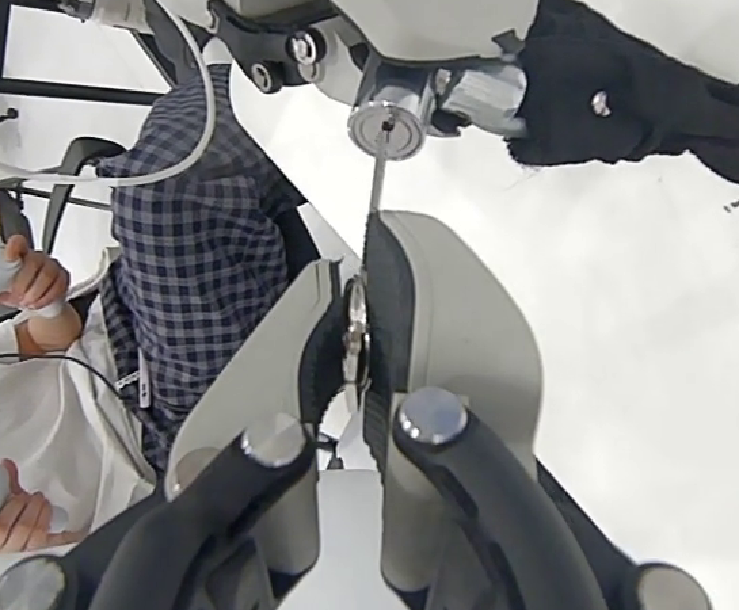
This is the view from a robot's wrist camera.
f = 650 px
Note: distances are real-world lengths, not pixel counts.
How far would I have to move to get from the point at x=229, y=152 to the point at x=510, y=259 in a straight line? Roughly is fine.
39 cm
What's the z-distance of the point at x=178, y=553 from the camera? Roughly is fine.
7 cm
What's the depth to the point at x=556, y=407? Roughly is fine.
44 cm
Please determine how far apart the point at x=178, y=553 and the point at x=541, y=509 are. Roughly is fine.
4 cm
